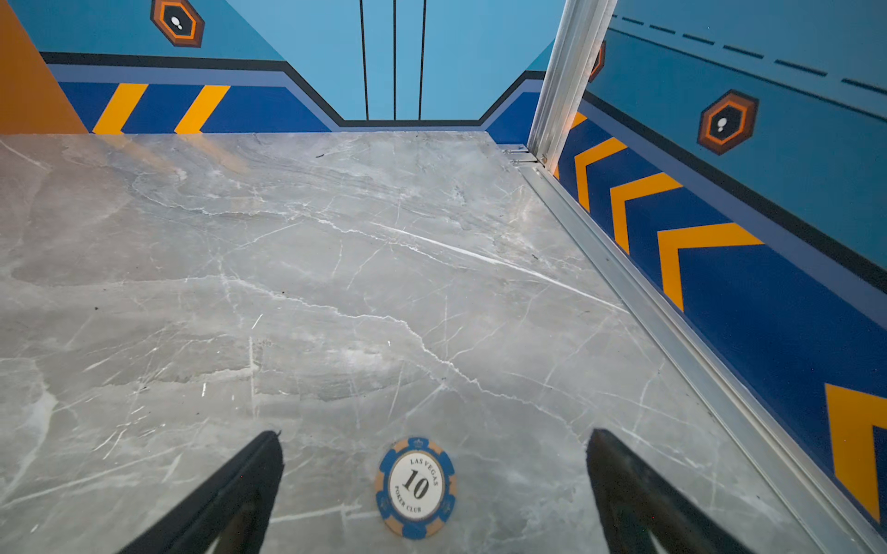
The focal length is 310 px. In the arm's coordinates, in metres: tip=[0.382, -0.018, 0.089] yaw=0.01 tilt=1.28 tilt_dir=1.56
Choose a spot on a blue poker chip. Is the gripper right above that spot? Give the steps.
Blue poker chip: at (415, 487)
Going straight down, the gripper lands at: (416, 509)
Error right in the image ≈ -0.001 m
Error up in the image ≈ 0.008 m
Image right, in the arm's axes = (cos(yaw), sin(yaw)) = (cos(0.01), sin(0.01)) = (1.000, 0.010)
Image up, in the arm's axes = (-sin(yaw), cos(yaw)) = (-0.010, 1.000)
Move = error right · image right + error up · image up = -0.001 · (1.000, 0.010) + 0.008 · (-0.010, 1.000) = (-0.001, 0.008) m
Goal = tip + move = (0.382, -0.018) + (-0.001, 0.008) = (0.381, -0.010) m
Distance to move = √((-0.001)² + 0.008²) = 0.008 m
Lined up (within 0.02 m)? 0.008 < 0.02, so yes
